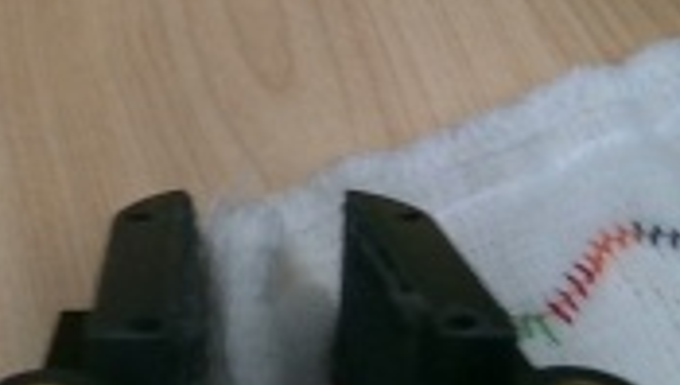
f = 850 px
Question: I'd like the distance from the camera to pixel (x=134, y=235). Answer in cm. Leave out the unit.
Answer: 8.5

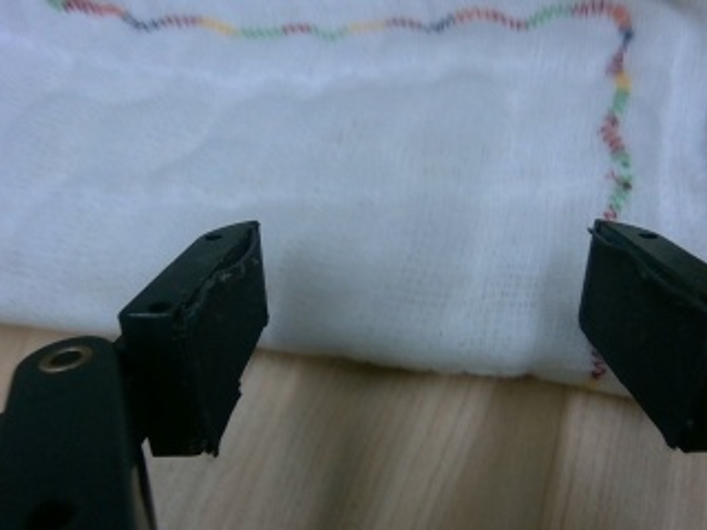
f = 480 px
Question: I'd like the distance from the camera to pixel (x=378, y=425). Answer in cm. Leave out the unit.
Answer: 11.2

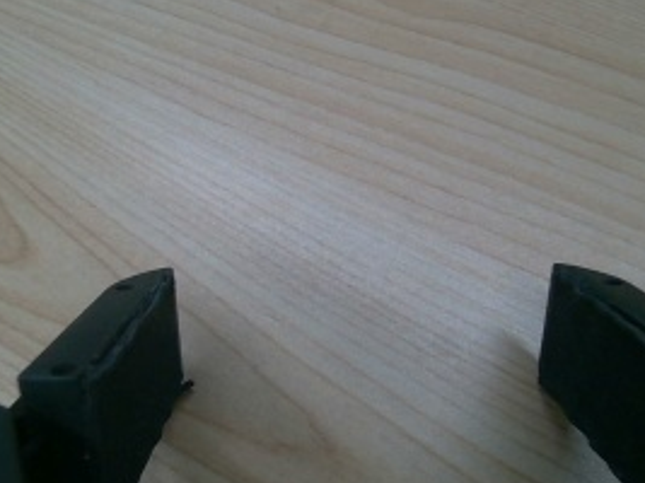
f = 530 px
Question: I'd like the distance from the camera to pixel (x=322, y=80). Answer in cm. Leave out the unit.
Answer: 14.9

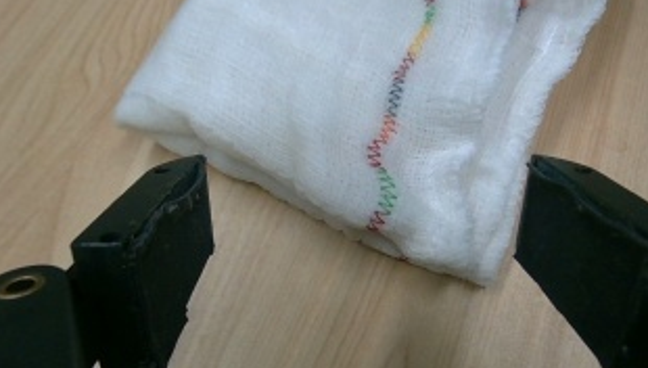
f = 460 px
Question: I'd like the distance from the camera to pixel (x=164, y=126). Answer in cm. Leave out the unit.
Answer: 15.1

